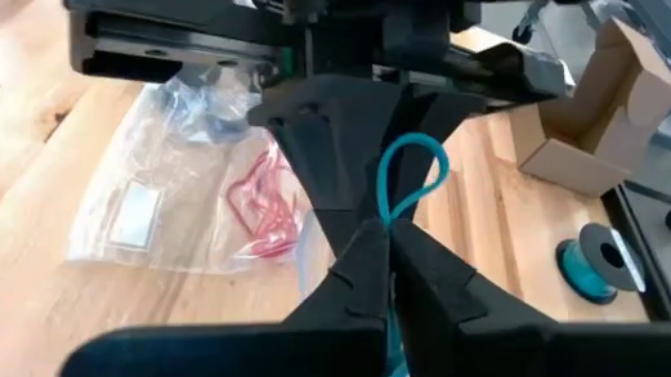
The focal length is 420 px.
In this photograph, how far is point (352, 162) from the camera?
0.445 feet

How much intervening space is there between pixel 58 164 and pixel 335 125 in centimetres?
25.8

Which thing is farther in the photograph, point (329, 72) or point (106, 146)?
point (106, 146)

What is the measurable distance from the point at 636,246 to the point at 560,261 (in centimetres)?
9.5

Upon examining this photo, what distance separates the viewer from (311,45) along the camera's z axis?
0.122 metres

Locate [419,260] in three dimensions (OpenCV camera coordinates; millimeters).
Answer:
(16, 14, 80)

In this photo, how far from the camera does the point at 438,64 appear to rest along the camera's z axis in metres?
0.148

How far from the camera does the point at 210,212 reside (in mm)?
311

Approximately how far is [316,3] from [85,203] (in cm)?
23.7

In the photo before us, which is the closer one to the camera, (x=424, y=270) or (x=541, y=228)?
(x=424, y=270)

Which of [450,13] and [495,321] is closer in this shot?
[495,321]

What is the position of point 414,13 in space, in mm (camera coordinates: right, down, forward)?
(25, -57, 132)

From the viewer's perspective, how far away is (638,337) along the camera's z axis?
36 millimetres

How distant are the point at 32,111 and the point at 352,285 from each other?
345 millimetres

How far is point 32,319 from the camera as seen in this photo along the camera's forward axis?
24.2 cm

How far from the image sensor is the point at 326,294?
0.068 m

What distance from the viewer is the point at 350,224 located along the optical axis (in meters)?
0.146

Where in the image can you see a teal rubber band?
(410, 179)
